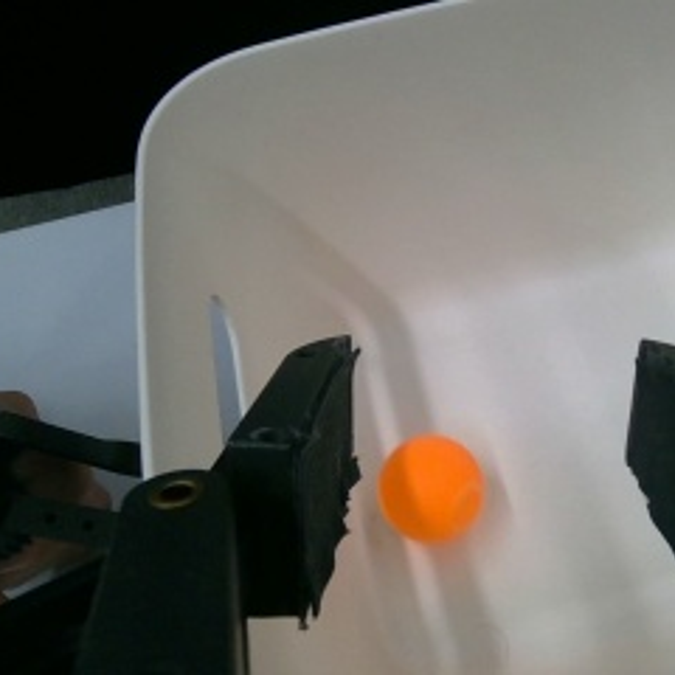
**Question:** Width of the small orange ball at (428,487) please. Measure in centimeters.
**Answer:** Approximately 4.1 cm.

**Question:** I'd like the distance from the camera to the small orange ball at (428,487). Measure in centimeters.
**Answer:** About 23.4 cm.

